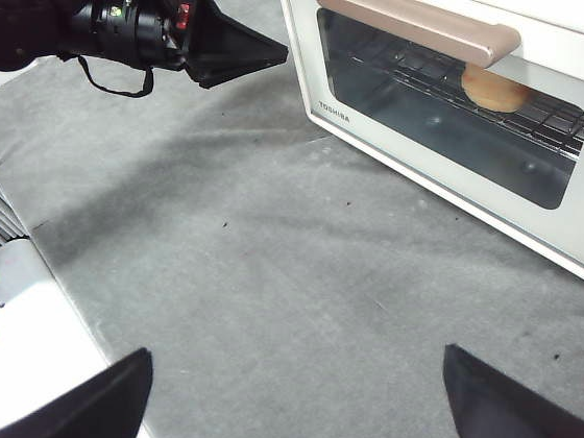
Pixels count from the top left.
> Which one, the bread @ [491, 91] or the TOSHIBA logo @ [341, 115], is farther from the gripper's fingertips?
TOSHIBA logo
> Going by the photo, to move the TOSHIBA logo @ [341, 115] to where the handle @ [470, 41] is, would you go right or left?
right
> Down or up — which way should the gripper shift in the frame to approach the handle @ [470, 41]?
up
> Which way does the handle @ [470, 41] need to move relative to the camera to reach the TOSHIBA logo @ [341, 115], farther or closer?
farther
